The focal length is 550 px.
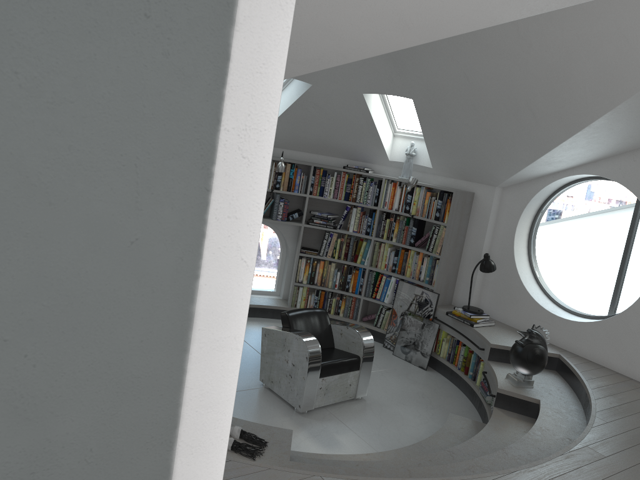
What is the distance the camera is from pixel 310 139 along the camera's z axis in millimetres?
6921

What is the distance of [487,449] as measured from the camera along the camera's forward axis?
406cm

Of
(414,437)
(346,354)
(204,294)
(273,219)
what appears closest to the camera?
(204,294)

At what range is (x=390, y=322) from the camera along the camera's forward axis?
6.76 m

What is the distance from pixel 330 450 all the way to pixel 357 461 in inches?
30.3

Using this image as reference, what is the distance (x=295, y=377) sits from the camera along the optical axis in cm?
485

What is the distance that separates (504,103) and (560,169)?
4.33ft

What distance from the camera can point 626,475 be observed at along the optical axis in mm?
3311

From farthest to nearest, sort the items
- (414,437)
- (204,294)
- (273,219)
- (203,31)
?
(273,219) > (414,437) > (204,294) > (203,31)

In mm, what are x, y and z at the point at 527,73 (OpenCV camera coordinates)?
(1603, -1156, 4272)

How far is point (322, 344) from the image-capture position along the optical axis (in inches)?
212

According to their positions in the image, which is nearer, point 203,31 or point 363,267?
point 203,31

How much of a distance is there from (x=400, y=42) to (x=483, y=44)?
177cm

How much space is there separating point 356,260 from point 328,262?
36 centimetres

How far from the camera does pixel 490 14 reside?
263 centimetres

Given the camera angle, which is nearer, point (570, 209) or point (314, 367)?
point (314, 367)

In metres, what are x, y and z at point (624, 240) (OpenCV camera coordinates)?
(12.64, 0.70, 23.03)

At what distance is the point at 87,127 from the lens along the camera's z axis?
121cm

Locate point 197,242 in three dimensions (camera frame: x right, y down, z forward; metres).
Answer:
(-0.31, 0.05, 1.41)

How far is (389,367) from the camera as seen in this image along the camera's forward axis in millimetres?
6188

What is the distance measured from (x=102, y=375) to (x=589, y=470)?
310 cm

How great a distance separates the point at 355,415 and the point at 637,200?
19.6 m

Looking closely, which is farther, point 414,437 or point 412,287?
point 412,287
